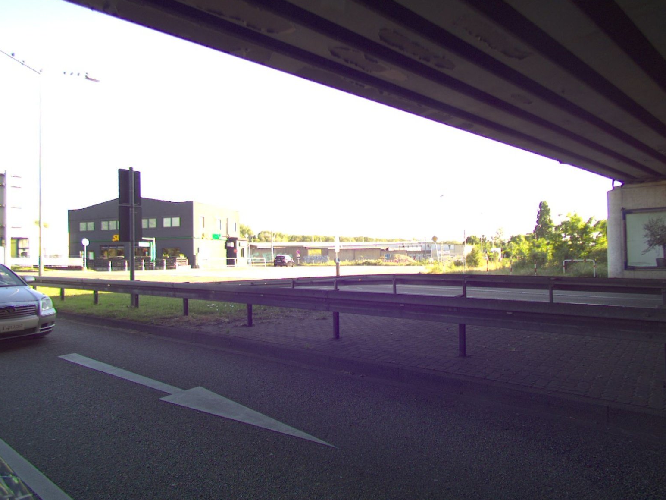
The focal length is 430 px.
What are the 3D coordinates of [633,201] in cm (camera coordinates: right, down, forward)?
(1459, -229, 2098)

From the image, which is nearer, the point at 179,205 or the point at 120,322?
the point at 120,322

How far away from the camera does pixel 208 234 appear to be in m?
50.5

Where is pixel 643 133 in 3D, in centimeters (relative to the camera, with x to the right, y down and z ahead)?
(963, -350, 1339)

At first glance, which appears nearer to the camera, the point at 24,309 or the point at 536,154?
the point at 24,309

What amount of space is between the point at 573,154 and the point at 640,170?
4.28m

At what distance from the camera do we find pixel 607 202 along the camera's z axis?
2201 centimetres

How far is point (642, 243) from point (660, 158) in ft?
13.7

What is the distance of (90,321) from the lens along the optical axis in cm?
939

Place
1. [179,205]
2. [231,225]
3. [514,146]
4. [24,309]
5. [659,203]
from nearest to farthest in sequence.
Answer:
[24,309], [514,146], [659,203], [179,205], [231,225]

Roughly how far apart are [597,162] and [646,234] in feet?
15.8

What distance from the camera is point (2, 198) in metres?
20.8

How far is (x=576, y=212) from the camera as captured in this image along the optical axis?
1898 inches

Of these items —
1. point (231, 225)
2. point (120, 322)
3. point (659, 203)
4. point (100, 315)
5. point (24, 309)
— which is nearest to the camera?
point (24, 309)

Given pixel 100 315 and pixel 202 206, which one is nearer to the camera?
pixel 100 315

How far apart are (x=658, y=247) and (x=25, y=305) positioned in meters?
24.3

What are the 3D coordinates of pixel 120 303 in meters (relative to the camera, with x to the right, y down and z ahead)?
(-6.02, 1.48, 12.16)

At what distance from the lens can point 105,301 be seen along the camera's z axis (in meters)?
13.0

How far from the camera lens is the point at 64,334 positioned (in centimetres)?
837

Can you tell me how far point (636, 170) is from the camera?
19154 mm

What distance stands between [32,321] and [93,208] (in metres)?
49.8

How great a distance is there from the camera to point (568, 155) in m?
16.2

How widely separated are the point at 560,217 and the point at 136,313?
5310cm
